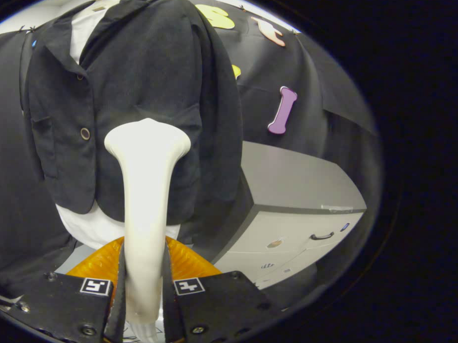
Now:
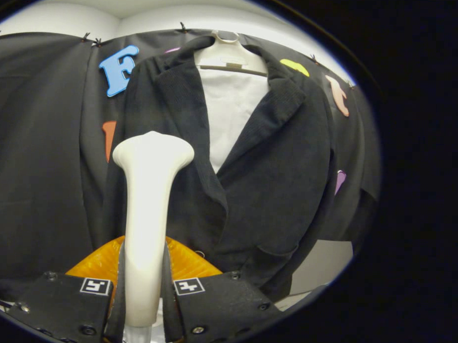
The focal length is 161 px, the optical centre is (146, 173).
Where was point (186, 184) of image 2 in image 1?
[56, 81]
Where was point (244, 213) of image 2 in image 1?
[102, 83]
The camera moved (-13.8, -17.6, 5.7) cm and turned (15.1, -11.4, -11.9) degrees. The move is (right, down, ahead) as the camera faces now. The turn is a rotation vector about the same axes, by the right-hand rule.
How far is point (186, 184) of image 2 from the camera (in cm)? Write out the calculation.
In image 1: (56, 81)
Lens distortion: too large to triangulate
Depth by eye ≈ 22.9 cm
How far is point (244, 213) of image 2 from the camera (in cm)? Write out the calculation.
In image 1: (102, 83)
Lens distortion: too large to triangulate
Depth by eye ≈ 19.5 cm
